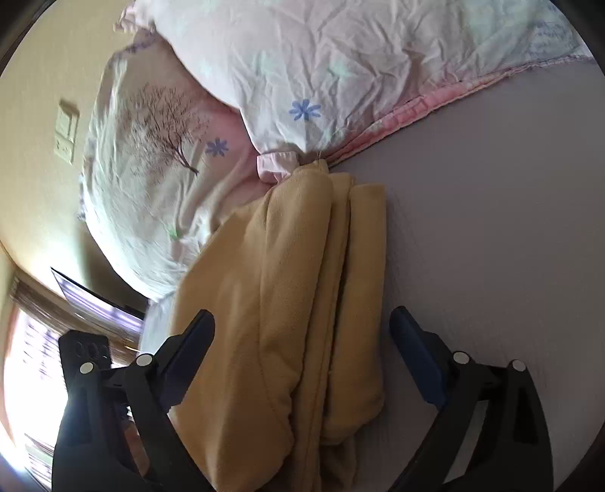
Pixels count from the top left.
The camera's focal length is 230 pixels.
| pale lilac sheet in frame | yes |
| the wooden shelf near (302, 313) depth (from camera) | can't see any wooden shelf |
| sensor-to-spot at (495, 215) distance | 96 millimetres |
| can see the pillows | yes |
